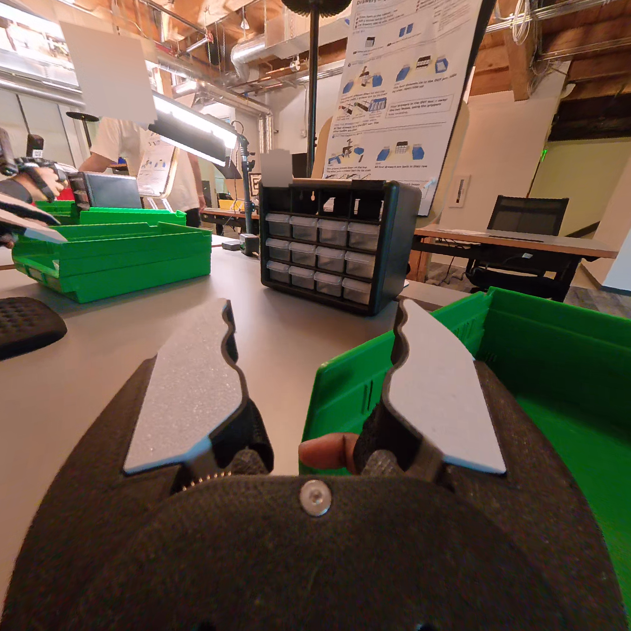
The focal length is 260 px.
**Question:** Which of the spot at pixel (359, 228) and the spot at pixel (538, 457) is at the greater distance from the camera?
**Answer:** spot at pixel (359, 228)

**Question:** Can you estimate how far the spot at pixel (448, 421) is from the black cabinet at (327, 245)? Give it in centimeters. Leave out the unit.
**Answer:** 42.7

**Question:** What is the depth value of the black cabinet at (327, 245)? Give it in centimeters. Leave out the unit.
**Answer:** 46.9

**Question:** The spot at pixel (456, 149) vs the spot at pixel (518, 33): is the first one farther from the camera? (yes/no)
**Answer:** No

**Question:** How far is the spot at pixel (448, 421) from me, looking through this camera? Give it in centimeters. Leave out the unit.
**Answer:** 6.9

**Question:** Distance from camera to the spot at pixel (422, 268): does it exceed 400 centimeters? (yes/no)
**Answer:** No

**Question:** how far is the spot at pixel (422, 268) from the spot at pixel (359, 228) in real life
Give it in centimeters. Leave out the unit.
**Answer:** 257.1

